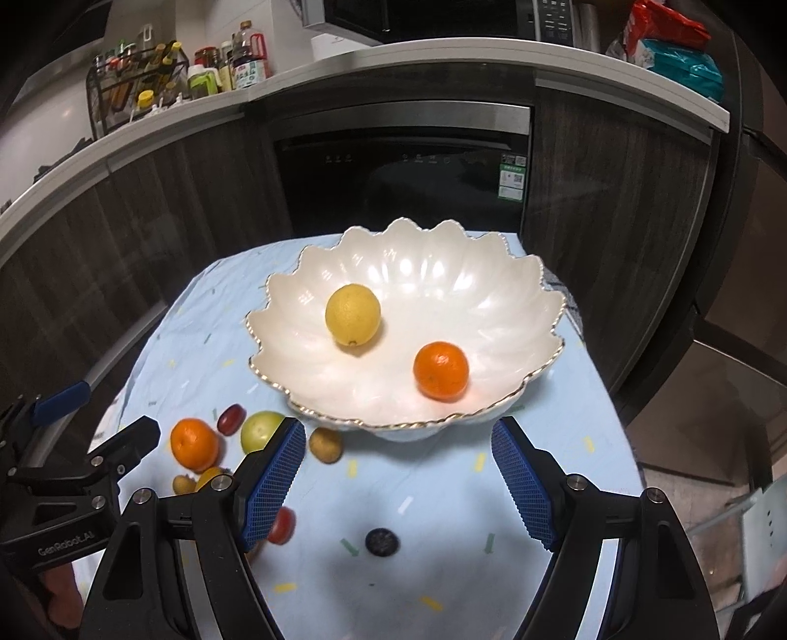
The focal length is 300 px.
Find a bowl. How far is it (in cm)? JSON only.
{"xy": [276, 315], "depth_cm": 27.9}
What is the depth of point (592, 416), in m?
0.215
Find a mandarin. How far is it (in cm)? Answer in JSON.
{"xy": [440, 370], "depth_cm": 22.2}
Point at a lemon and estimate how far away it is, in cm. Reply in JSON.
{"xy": [353, 315], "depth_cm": 26.5}
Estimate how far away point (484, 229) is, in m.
0.528
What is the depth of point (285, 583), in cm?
14.5
